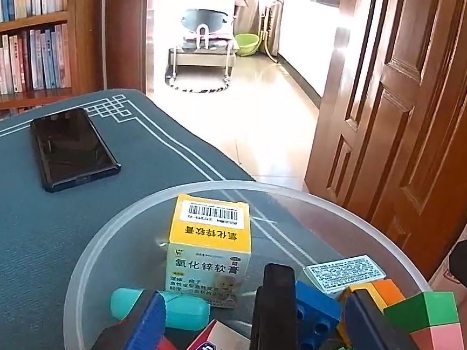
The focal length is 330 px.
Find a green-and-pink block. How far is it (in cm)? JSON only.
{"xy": [430, 320], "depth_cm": 14.0}
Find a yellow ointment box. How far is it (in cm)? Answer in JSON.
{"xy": [211, 248], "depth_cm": 16.7}
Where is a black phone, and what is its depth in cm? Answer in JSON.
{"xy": [71, 146], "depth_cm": 30.5}
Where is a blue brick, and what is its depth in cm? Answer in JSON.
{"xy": [314, 315], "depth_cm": 16.7}
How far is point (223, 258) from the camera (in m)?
0.170
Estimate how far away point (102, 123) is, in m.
0.368
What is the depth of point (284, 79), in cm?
331.2
